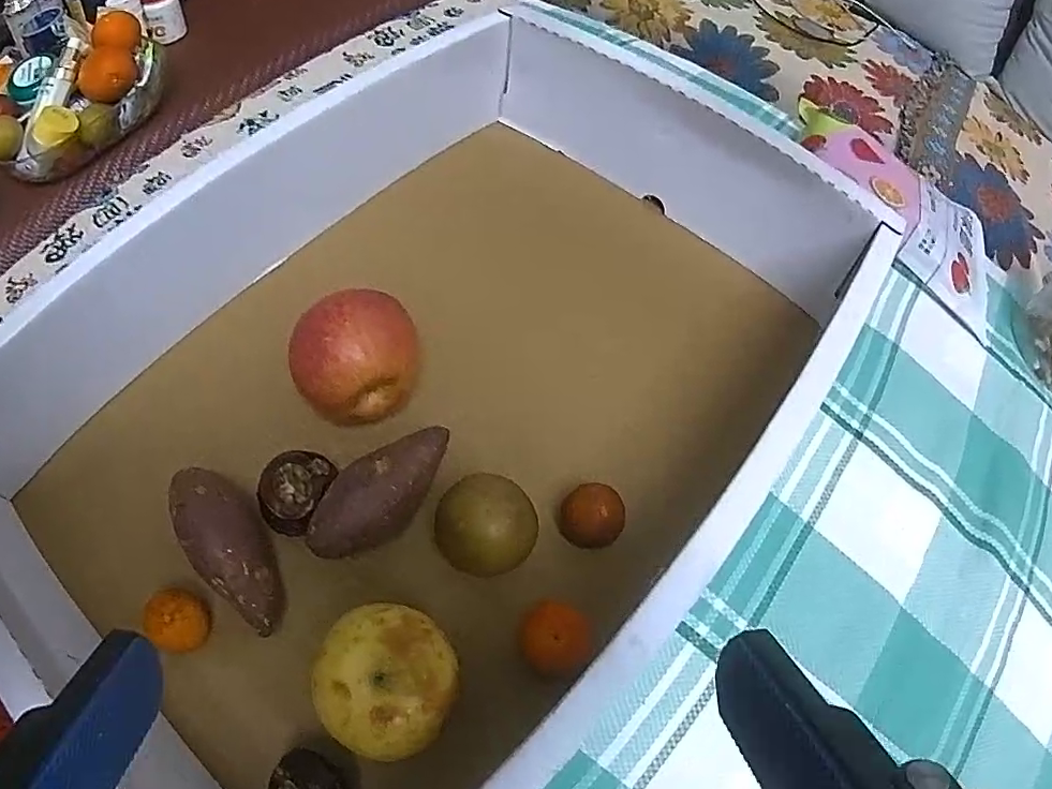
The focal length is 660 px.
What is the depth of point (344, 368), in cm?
31.4
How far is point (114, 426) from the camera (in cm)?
35.7
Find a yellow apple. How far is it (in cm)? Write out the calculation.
Location: (385, 680)
Edges: (317, 652), (449, 710)
Size in pixels = sqrt((449 - 317)**2 + (710 - 652)**2) = 144 px
Physical size ~ 5.9 cm
Distance = focal length * physical size / size in pixels = 660 * 5.9 / 144 = 27.0 cm
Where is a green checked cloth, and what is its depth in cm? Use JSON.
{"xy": [908, 621], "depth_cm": 29.9}
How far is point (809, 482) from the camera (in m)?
0.339
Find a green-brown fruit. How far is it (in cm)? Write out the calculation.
Location: (487, 521)
Edges: (447, 488), (522, 563)
Size in pixels = sqrt((522 - 447)**2 + (563 - 488)**2) = 106 px
Physical size ~ 4.8 cm
Distance = focal length * physical size / size in pixels = 660 * 4.8 / 106 = 29.9 cm
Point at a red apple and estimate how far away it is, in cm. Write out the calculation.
Location: (353, 355)
Edges: (353, 288), (353, 426)
Size in pixels = 426 - 288 = 138 px
Physical size ~ 7.0 cm
Distance = focal length * physical size / size in pixels = 660 * 7.0 / 138 = 33.5 cm
